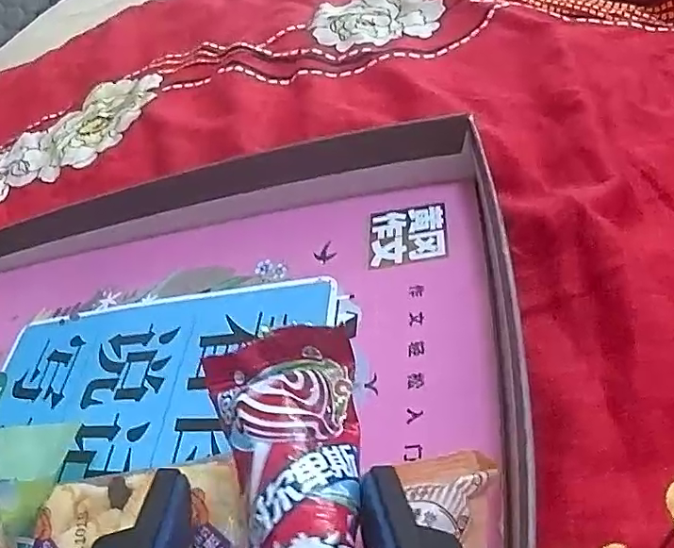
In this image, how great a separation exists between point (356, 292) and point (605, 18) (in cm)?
24.4

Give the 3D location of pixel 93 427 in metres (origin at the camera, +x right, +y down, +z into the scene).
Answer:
(-0.094, 0.058, 0.204)

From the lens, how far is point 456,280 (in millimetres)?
205

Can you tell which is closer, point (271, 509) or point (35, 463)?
point (271, 509)

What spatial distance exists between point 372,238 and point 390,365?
6.4 centimetres

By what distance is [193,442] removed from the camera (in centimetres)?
18.7

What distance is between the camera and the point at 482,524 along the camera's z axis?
126 millimetres

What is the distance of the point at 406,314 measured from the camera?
0.202 m

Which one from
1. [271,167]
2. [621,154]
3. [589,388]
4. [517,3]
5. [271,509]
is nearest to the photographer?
[271,509]

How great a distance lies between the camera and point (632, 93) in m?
0.242

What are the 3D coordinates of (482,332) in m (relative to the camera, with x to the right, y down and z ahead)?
(0.048, 0.018, 0.186)

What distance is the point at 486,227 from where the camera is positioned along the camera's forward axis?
213mm

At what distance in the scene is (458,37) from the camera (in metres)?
0.328

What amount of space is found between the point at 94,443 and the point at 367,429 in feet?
0.343

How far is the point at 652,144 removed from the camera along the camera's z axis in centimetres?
21.9

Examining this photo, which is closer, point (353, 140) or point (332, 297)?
point (332, 297)

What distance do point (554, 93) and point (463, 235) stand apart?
0.320ft

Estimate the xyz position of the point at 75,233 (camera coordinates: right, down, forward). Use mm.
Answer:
(-139, -24, 289)

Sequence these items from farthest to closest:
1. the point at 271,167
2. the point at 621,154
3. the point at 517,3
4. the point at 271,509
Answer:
the point at 517,3 → the point at 271,167 → the point at 621,154 → the point at 271,509

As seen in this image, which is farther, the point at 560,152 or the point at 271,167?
the point at 271,167

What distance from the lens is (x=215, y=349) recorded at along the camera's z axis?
217 millimetres

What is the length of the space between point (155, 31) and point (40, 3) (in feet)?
2.414

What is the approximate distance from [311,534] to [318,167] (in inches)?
6.97
